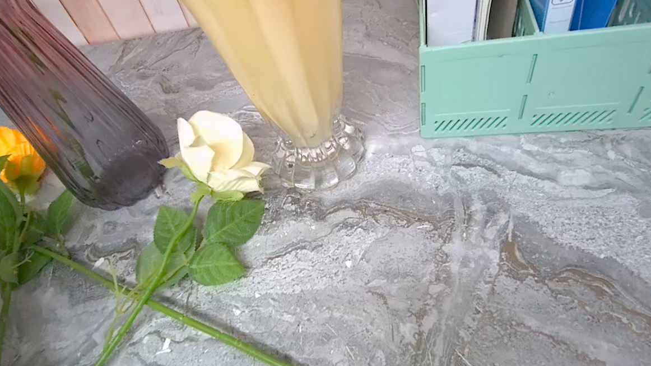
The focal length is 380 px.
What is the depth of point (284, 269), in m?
0.31
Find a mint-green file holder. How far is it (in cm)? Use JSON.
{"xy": [497, 79], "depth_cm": 29.7}
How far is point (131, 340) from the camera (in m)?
0.30
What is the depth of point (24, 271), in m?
0.37
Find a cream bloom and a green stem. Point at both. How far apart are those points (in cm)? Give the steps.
Cream bloom: pixel (214, 144), depth ≈ 32.8 cm
Green stem: pixel (71, 263), depth ≈ 35.8 cm
Difference across the image ≈ 17.7 cm
Depth difference = 35.8 - 32.8 = 3.0 cm
Distance = √(difference across the image² + depth difference²) = √(17.7² + 3.0²) = 18.0 cm
